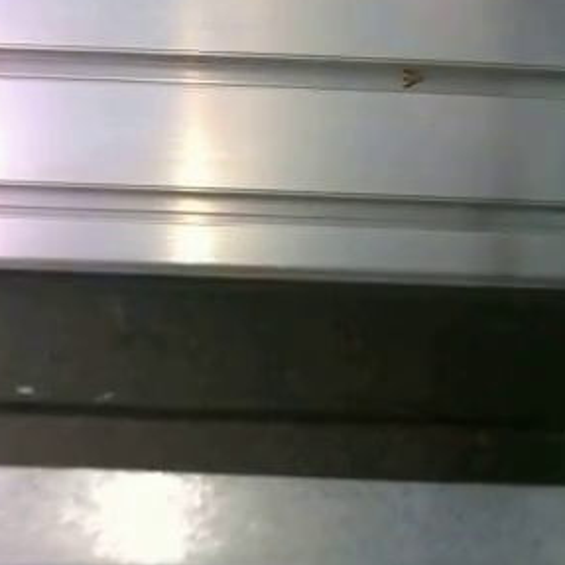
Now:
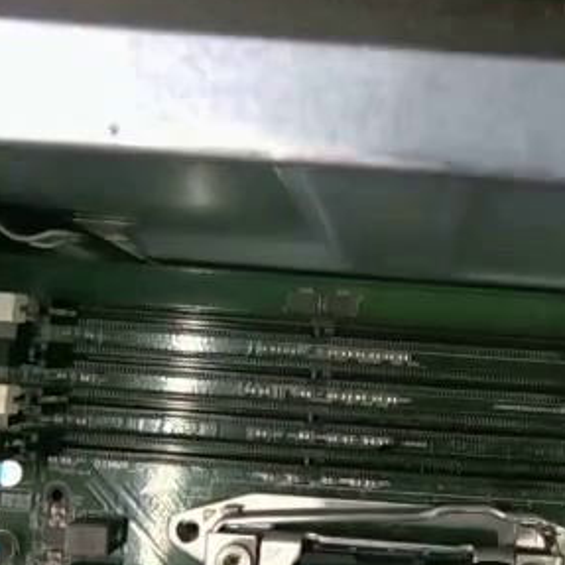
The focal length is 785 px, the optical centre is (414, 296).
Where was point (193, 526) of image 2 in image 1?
out of view
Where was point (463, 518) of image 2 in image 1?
out of view
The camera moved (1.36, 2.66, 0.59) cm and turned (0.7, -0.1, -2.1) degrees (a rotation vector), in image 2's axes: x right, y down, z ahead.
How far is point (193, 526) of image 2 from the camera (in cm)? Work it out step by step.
Same point in image 1: out of view, so can't triangulate
Depth by eye ≈ 18.5 cm
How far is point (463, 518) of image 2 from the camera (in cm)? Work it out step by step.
Same point in image 1: out of view, so can't triangulate
Depth by eye ≈ 18.3 cm
